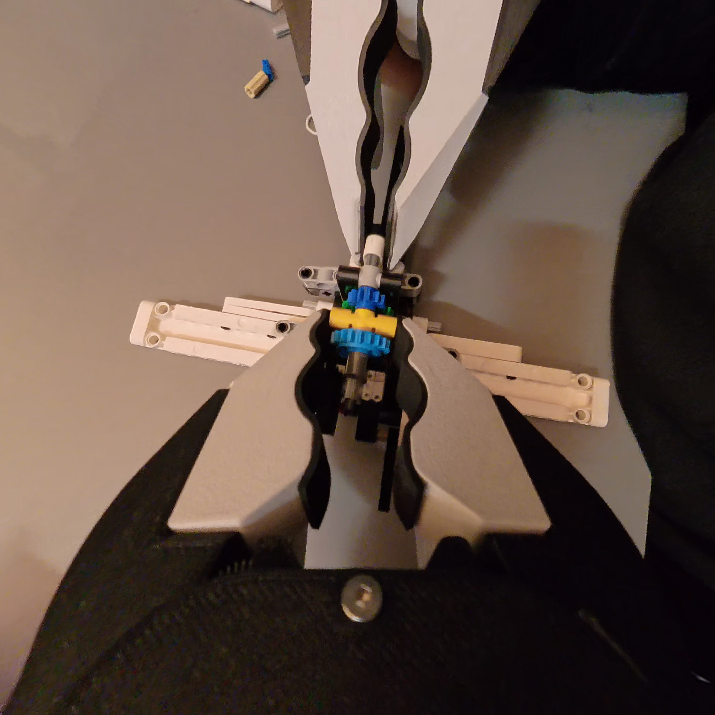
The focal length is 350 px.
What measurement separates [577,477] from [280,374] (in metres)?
0.077

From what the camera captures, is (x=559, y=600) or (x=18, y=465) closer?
(x=559, y=600)

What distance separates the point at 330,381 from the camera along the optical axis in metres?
0.132

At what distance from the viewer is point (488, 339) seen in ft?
0.615

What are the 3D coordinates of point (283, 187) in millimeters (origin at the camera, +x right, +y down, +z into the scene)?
(-44, -102, 212)

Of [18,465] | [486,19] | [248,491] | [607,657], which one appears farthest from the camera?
[18,465]

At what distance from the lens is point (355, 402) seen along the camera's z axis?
128 mm

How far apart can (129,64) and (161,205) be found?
11.4 cm

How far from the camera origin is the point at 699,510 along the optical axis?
0.153 meters

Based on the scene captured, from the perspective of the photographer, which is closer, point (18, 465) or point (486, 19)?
point (486, 19)

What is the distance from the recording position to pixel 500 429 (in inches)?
3.24

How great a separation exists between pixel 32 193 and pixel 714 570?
1.322ft

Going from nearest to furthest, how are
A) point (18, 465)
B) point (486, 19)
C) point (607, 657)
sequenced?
point (607, 657)
point (486, 19)
point (18, 465)

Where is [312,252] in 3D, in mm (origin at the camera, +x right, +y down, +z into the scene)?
(-26, -60, 201)

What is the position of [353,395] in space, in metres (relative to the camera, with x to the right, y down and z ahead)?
(-0.001, 0.014, 0.127)

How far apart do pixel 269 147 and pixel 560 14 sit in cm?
18.0

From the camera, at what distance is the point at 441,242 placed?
0.203m

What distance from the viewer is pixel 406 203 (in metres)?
0.126

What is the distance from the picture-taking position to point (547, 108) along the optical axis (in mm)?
231

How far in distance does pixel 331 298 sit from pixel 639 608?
156mm

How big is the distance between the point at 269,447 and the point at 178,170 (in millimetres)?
208

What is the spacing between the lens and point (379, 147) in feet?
0.563

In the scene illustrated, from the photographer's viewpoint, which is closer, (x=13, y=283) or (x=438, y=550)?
(x=438, y=550)
